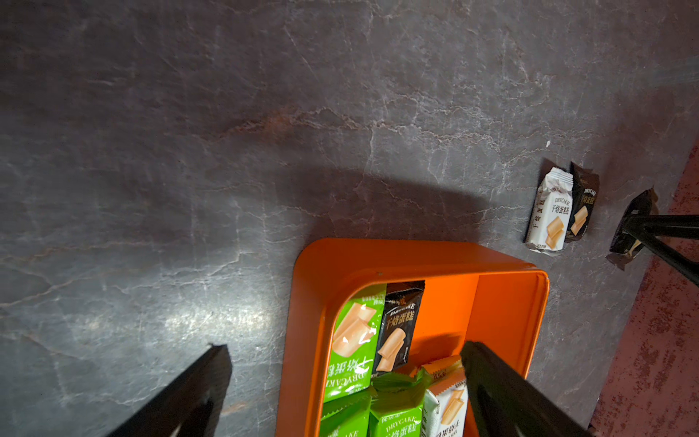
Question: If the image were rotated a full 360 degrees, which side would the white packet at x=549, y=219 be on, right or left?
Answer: right

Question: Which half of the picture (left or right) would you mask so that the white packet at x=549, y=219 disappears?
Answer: right

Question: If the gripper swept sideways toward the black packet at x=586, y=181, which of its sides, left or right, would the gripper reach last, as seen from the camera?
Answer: right

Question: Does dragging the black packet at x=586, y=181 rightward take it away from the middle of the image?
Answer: yes

